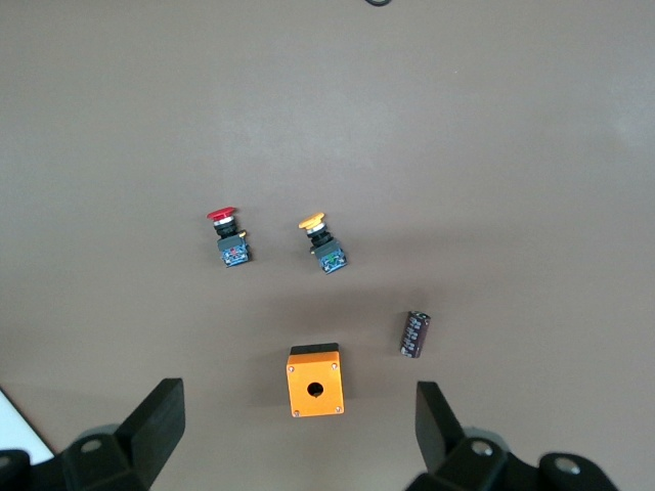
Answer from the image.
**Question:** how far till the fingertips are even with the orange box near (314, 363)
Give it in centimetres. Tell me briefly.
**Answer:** 35.3 centimetres along the approach axis.

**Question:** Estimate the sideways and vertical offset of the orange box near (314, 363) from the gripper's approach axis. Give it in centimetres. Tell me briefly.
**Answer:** Move 0.6 centimetres to the left and 13.8 centimetres down.

